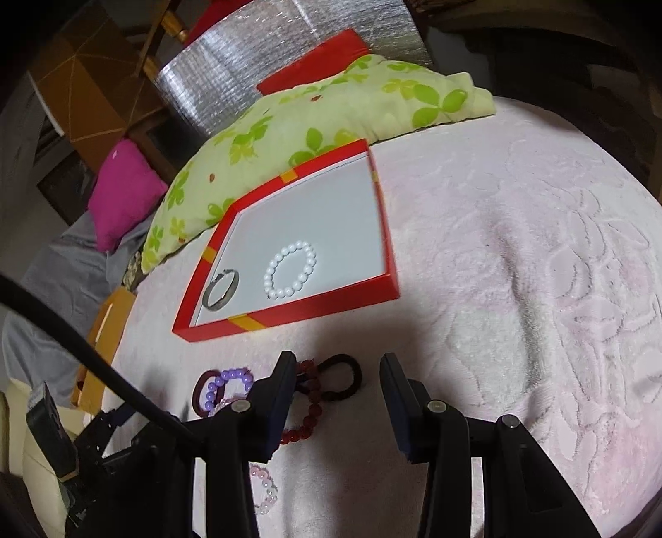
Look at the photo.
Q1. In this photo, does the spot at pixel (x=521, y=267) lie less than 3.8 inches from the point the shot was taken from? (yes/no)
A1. no

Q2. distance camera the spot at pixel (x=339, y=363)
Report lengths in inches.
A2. Roughly 7.2 inches.

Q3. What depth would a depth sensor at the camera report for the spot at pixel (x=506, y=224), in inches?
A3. Approximately 7.2 inches.

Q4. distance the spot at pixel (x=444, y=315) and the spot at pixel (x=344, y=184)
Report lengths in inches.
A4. roughly 9.0 inches

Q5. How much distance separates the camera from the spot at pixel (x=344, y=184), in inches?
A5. The spot at pixel (x=344, y=184) sits about 12.5 inches away.

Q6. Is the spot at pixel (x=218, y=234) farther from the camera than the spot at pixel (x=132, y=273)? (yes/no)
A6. no

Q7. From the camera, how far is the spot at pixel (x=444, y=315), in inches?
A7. Its depth is about 6.6 inches.

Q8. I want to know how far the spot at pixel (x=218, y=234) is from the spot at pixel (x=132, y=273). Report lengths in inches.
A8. roughly 18.5 inches

